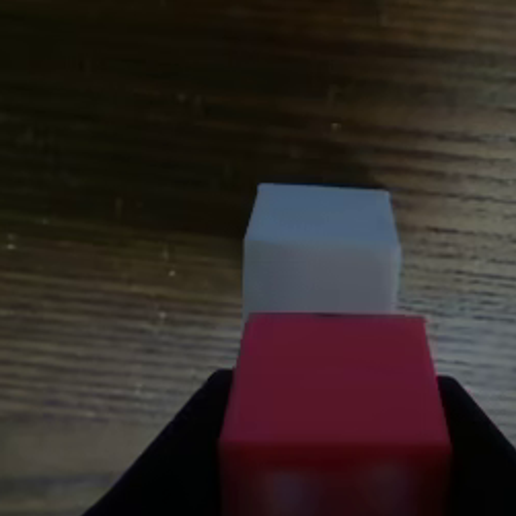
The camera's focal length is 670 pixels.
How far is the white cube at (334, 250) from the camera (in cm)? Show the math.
Real size: about 2.6 cm
Edges: (243, 250), (399, 250)
Size in pixels = 399 - 243 = 156 px
Depth = focal length * real size / size in pixels = 670 * 2.6 / 156 = 11.2 cm
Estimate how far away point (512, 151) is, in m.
0.13
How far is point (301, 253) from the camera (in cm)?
11.1
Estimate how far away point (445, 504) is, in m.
0.08
